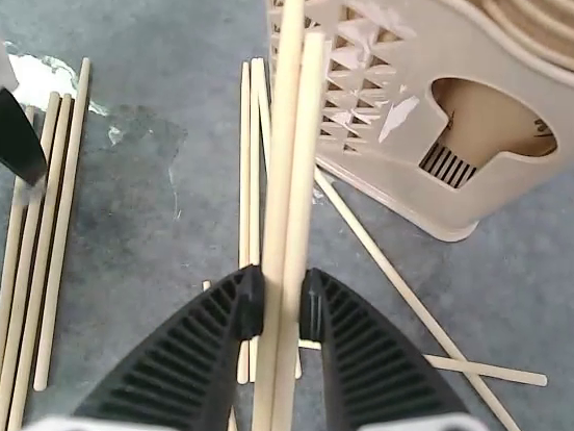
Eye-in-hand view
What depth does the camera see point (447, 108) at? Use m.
It's roughly 0.184 metres from the lens.
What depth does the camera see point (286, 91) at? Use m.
It's roughly 0.124 metres from the lens.
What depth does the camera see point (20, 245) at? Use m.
It's roughly 0.270 metres from the lens.
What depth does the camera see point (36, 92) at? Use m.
It's roughly 0.302 metres from the lens.
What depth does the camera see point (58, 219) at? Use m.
It's roughly 0.273 metres from the lens.
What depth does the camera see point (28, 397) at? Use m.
It's roughly 0.245 metres from the lens.
